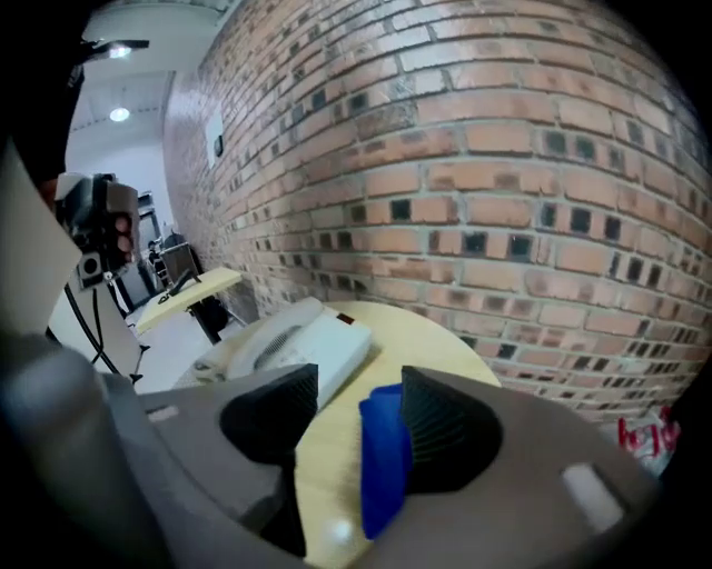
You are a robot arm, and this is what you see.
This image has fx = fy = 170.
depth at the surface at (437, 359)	25 cm
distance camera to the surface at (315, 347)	24 cm
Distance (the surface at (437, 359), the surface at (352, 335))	15 cm
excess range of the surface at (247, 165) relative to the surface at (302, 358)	27 cm
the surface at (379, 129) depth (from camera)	25 cm
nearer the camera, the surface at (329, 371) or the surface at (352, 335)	the surface at (329, 371)
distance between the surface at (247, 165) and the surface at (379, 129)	55 cm
